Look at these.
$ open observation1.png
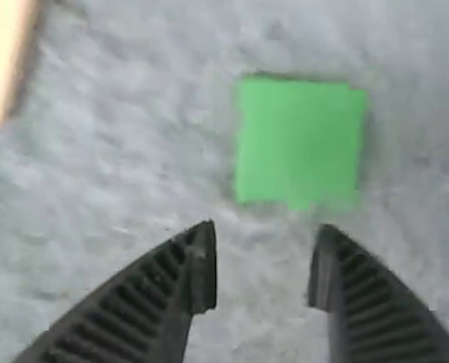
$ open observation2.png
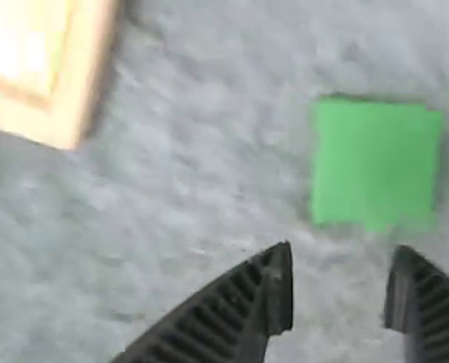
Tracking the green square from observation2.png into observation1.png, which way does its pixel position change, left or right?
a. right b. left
b
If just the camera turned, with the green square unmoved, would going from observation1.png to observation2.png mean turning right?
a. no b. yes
a
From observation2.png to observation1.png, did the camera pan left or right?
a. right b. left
a
